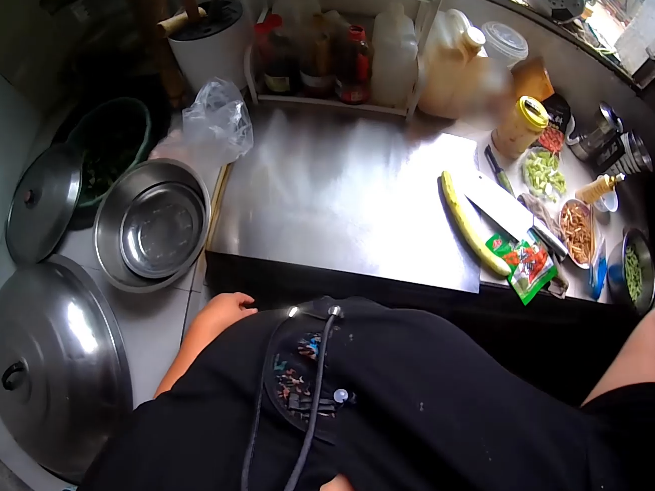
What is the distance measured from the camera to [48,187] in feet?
1.869

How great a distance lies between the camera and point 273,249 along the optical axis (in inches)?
27.97

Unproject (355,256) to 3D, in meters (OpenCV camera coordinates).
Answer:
(0.059, 0.024, 0.656)

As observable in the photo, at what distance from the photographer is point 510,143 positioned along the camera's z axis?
2.252ft

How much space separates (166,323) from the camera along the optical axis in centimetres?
57.4

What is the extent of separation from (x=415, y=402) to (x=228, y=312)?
1.221 ft

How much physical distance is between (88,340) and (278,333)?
0.533 meters

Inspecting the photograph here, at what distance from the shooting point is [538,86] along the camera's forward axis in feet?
1.993

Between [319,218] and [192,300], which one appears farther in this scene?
[319,218]

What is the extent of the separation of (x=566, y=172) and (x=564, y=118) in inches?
6.92

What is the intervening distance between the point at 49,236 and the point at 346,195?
954 mm

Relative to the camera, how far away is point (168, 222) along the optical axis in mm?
611

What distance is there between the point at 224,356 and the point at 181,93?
681 mm

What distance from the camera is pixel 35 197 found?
1.845ft

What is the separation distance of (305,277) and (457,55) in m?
0.854

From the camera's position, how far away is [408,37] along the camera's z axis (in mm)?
533

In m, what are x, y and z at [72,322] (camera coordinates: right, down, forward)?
(-0.564, 0.163, 0.498)

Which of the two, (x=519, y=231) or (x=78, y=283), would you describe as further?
(x=519, y=231)

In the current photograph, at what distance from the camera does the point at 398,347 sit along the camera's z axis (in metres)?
0.231

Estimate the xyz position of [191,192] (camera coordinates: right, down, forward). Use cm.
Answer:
(-26.8, -11.0, 57.0)
